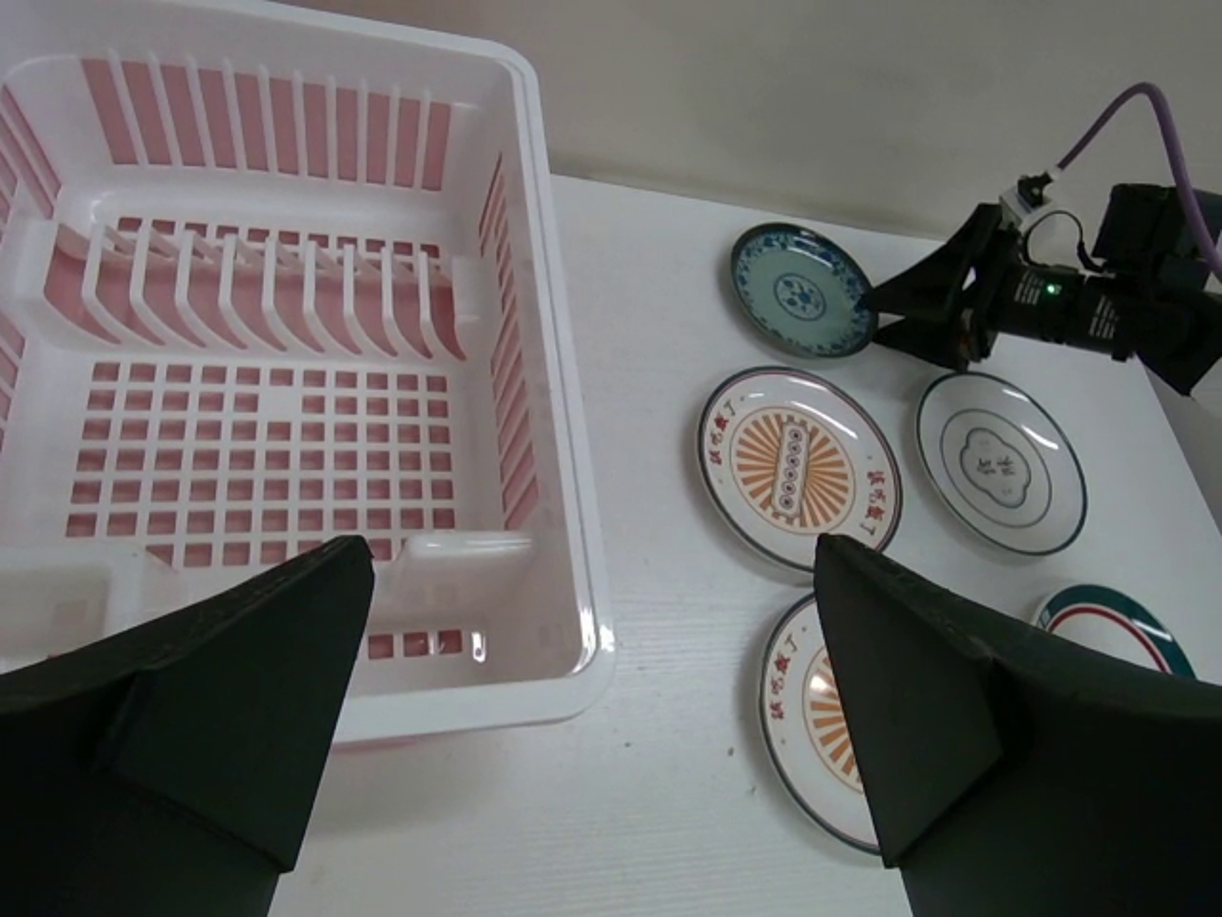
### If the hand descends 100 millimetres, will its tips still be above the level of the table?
yes

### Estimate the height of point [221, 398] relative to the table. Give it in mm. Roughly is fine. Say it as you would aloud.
sixteen millimetres

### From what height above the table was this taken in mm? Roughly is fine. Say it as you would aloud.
four hundred sixty-seven millimetres

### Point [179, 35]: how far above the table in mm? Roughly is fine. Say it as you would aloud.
one hundred thirty millimetres

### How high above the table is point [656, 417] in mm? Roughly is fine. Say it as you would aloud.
zero millimetres

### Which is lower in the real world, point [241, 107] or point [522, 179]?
point [241, 107]

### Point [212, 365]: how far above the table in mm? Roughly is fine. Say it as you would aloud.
fifteen millimetres

